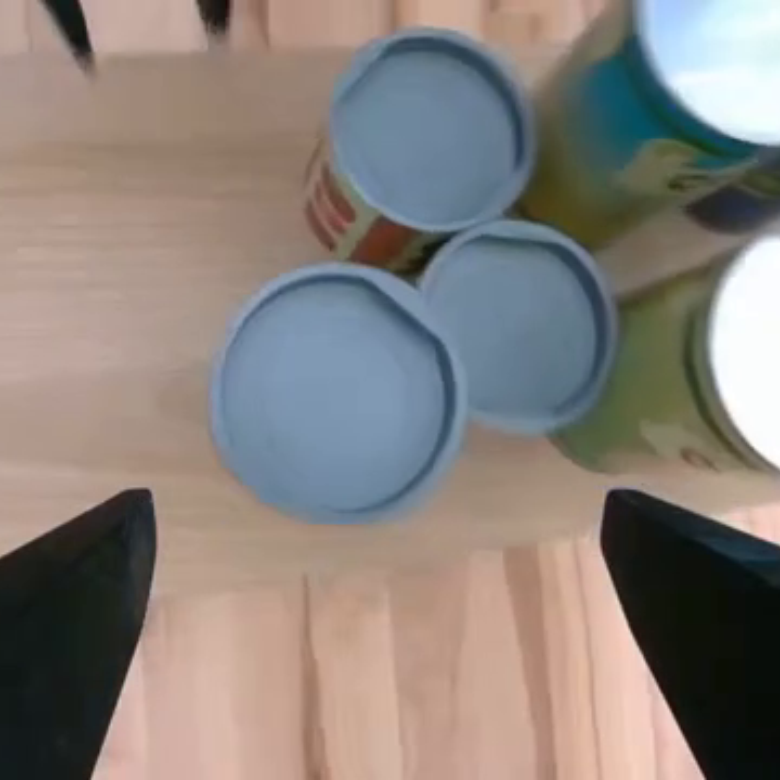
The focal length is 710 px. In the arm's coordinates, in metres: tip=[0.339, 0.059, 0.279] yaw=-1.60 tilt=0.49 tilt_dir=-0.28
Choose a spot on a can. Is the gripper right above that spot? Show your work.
Can: pixel (423, 159)
Going straight down, the gripper lands at: (336, 500)
Offset right in the picture ≈ 0.029 m
Offset up in the picture ≈ 0.100 m
Picture right, in the arm's axes = (cos(yaw), sin(yaw)) = (cos(-1.60), sin(-1.60)) = (-0.029, -1.000)
Picture up, in the arm's axes = (-sin(yaw), cos(yaw)) = (1.000, -0.029)
Move = offset right * picture right + offset up * picture up = 0.029 * (-0.029, -1.000) + 0.100 * (1.000, -0.029) = (0.099, -0.032) m
Goal = tip + move = (0.339, 0.059) + (0.099, -0.032) = (0.438, 0.027) m
Length of the move = sqrt(0.099^2 + (-0.032)^2) = 0.104 m
Lined up (within 0.02 m)? 0.104 >= 0.02, so no
